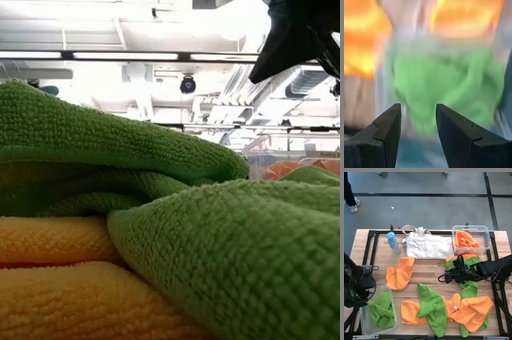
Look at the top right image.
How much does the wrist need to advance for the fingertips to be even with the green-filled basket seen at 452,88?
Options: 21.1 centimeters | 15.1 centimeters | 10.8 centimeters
21.1 centimeters
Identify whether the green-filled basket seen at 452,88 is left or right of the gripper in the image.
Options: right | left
right
